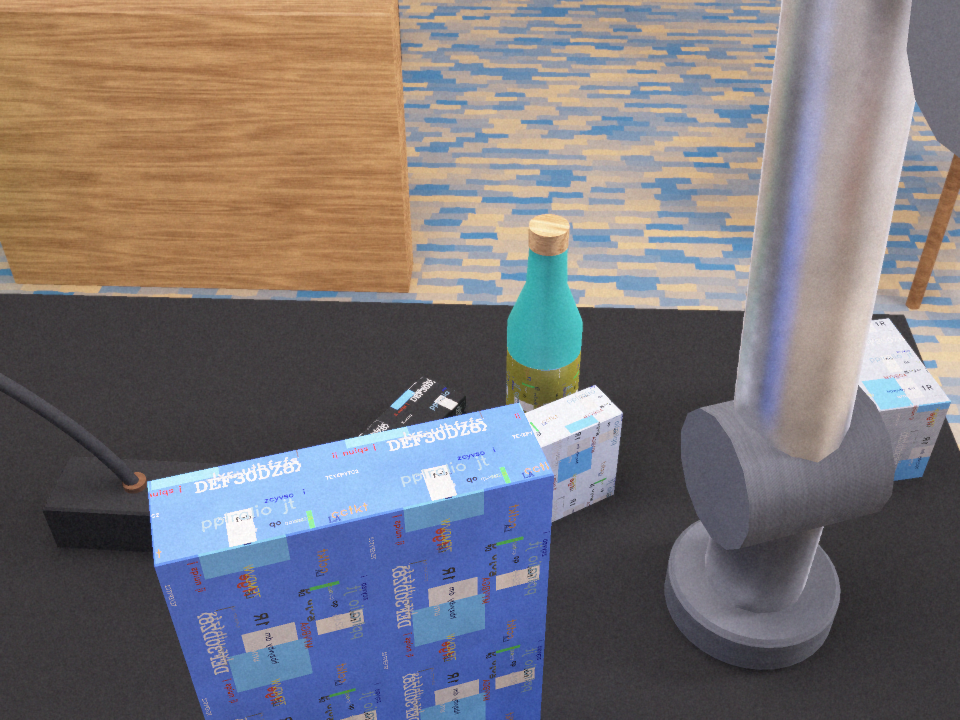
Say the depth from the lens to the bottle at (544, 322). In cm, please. Around 81.4 centimetres.
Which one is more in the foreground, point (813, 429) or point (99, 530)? Point (813, 429).
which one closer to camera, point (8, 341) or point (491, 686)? Point (491, 686).
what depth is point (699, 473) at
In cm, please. Around 71.5 centimetres.
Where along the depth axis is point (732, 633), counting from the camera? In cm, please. Around 74.5 centimetres.
